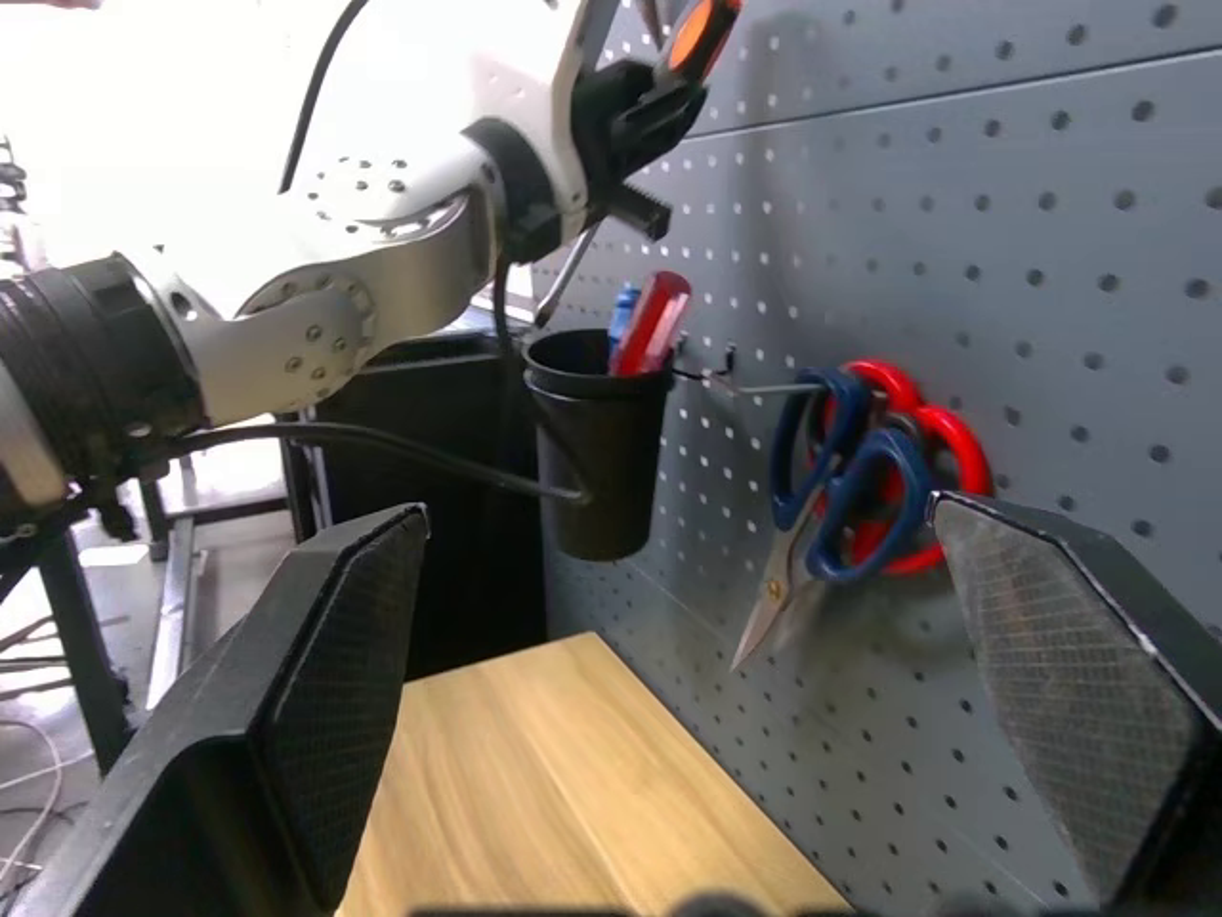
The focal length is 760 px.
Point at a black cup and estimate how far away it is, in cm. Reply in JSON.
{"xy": [592, 533], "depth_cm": 42.3}
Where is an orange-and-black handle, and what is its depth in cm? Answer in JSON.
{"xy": [697, 39], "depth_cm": 32.3}
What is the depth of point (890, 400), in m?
0.301
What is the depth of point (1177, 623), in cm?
6.8
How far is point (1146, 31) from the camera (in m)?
0.211
